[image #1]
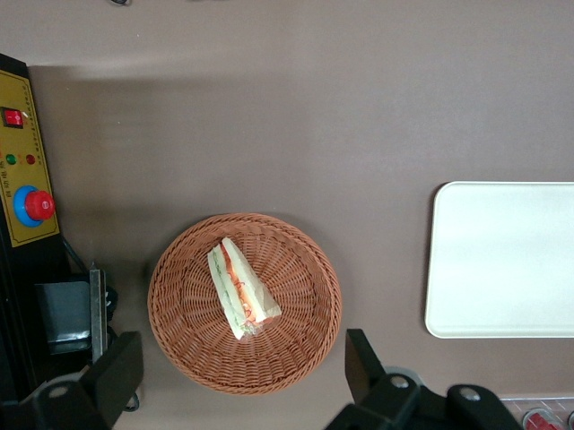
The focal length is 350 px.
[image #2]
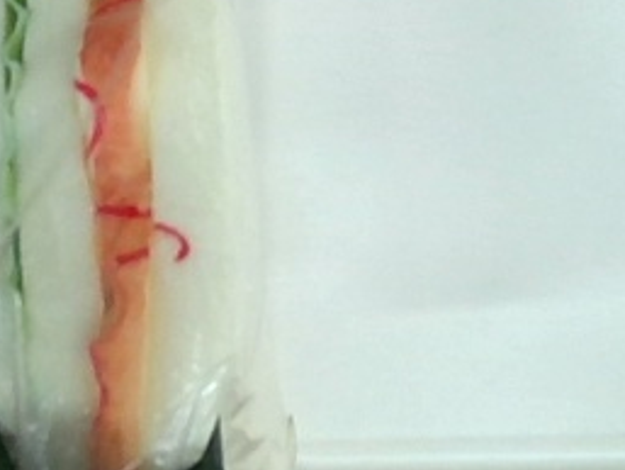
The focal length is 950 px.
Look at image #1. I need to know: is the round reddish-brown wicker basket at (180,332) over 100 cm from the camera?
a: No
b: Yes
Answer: a: No
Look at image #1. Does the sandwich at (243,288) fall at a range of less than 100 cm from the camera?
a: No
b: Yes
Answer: b: Yes
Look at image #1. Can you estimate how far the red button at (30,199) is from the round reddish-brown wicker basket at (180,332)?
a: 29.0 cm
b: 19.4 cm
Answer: a: 29.0 cm
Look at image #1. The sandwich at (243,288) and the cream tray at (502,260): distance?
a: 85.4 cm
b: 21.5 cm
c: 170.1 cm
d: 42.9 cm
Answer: d: 42.9 cm
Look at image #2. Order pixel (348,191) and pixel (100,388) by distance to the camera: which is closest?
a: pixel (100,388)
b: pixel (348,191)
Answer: a: pixel (100,388)
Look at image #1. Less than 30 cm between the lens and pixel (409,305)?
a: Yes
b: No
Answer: b: No
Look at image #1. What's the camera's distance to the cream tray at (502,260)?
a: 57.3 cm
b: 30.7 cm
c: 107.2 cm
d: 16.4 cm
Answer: a: 57.3 cm
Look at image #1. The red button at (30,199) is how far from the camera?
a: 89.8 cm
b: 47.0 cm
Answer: b: 47.0 cm
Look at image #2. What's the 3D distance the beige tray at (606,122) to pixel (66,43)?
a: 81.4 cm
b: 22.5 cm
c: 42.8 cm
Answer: b: 22.5 cm
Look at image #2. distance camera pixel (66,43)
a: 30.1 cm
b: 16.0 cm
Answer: b: 16.0 cm
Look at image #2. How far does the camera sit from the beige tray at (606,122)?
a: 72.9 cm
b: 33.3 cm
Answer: b: 33.3 cm
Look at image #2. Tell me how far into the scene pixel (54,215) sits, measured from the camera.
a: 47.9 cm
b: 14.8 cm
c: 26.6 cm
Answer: b: 14.8 cm
